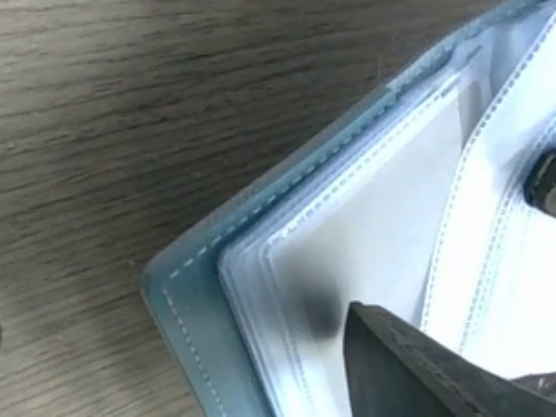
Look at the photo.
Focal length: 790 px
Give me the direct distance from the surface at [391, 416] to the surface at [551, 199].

~0.069 m.

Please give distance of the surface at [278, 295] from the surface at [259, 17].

~0.078 m.

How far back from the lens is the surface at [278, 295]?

~0.142 m.

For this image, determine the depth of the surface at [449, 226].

~0.166 m.

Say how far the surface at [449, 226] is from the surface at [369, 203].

~0.026 m.

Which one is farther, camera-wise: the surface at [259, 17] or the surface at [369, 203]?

The surface at [259, 17].

